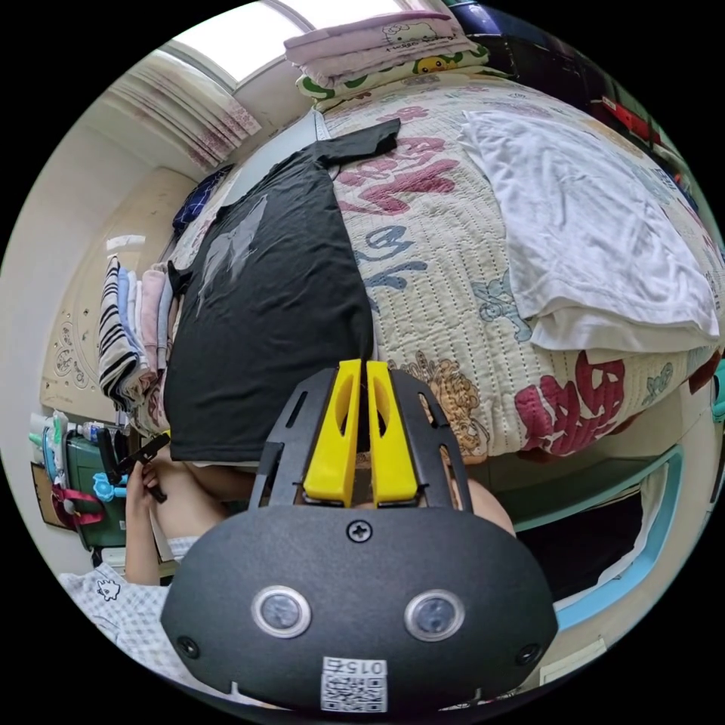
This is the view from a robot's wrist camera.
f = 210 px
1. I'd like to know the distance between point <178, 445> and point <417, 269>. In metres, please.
approximately 0.710 meters
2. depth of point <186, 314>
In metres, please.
approximately 0.572 meters
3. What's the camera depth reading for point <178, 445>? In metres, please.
approximately 0.437 meters
